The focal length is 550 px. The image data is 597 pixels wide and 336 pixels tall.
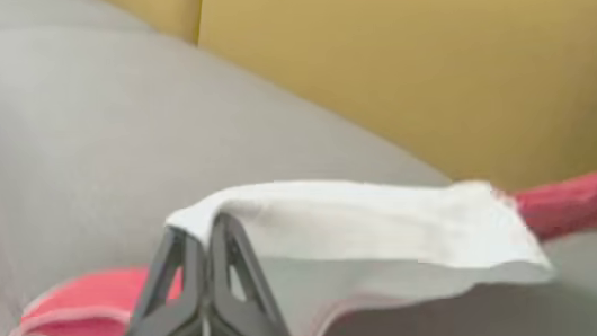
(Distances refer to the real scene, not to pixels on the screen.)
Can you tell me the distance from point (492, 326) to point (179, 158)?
0.38 meters

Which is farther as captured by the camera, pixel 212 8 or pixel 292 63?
pixel 212 8

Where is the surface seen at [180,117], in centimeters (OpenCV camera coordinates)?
(-16.3, -7.0, 75.1)

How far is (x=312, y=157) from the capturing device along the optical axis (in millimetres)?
723

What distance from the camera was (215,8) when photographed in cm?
148.4

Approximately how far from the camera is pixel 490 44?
82.9 centimetres

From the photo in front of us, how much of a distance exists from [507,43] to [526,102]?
88mm

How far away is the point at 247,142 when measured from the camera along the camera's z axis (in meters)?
0.71

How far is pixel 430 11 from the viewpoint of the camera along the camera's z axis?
912mm

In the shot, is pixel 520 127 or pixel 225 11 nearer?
pixel 520 127

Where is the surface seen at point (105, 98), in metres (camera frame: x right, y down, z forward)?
(-0.286, -0.104, 0.787)

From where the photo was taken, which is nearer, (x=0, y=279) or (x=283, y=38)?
(x=0, y=279)

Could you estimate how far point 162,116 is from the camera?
740mm

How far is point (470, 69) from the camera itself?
854mm

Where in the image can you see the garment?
[359, 220]

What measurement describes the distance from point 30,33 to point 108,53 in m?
0.27

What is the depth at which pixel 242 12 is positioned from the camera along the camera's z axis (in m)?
1.38

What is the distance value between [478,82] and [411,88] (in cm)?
12.1
